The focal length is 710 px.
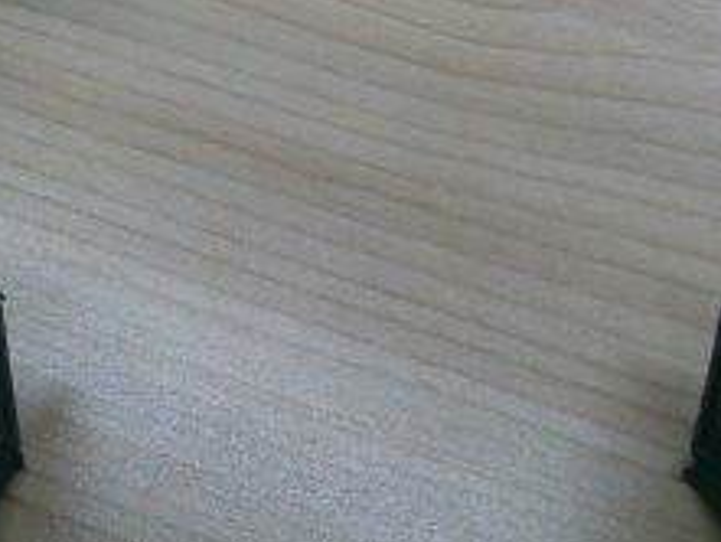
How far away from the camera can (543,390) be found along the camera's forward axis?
10.3 cm

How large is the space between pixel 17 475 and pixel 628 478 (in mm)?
82

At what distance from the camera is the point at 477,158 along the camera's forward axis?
0.395 ft

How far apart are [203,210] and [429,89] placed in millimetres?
46

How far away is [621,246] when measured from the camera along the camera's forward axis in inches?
4.52

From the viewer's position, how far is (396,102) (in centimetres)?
12.5

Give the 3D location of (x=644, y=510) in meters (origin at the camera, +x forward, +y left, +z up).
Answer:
(0.096, -0.037, -0.031)

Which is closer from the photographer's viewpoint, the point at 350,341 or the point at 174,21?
the point at 350,341

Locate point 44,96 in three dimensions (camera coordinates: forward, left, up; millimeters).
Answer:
(120, 56, 31)

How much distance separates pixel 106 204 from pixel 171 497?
0.158 feet

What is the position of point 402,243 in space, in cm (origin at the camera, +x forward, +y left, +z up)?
(11.2, -0.6, 0.4)

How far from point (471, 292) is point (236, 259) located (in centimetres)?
3.6

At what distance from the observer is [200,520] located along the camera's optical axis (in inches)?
3.55

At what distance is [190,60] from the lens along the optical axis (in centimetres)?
12.6

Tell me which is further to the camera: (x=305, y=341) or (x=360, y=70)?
(x=360, y=70)

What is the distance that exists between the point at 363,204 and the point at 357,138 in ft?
0.04

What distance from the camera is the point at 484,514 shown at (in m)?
0.09

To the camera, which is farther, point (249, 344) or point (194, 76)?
point (194, 76)

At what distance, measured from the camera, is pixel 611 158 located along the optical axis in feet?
0.40

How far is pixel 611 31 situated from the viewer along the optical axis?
137mm
